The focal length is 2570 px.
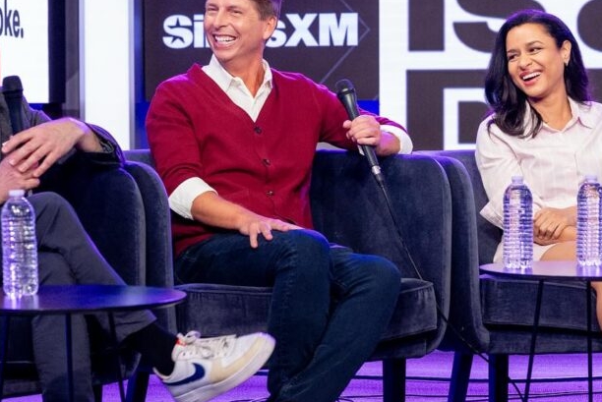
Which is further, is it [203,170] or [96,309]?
[203,170]

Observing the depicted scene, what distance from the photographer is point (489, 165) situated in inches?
279

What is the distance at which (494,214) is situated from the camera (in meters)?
7.01

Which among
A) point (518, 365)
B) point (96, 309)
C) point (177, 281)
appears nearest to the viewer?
point (96, 309)

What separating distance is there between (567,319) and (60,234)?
1.66 meters

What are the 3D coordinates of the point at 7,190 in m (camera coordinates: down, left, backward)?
(-0.02, 0.64, -5.63)

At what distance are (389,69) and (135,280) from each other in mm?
4847

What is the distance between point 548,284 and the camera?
255 inches

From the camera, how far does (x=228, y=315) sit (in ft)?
20.0

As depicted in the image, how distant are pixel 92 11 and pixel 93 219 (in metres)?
4.93

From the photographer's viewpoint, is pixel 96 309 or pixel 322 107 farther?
pixel 322 107

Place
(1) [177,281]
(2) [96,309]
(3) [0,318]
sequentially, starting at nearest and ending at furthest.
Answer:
(2) [96,309], (3) [0,318], (1) [177,281]

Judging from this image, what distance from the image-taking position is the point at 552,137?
7.11 metres

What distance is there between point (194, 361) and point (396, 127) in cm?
214

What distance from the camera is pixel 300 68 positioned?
35.9 ft

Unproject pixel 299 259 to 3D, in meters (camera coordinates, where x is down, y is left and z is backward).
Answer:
(0.14, 0.00, -5.93)

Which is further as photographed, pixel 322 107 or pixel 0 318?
pixel 322 107

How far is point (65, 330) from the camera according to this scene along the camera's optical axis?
5.13m

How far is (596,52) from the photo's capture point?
1061 centimetres

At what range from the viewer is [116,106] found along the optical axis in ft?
35.9

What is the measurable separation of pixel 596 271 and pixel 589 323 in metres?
0.45

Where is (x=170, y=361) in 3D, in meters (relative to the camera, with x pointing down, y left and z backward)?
(0.32, 0.26, -5.15)

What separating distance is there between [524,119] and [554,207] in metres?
0.30
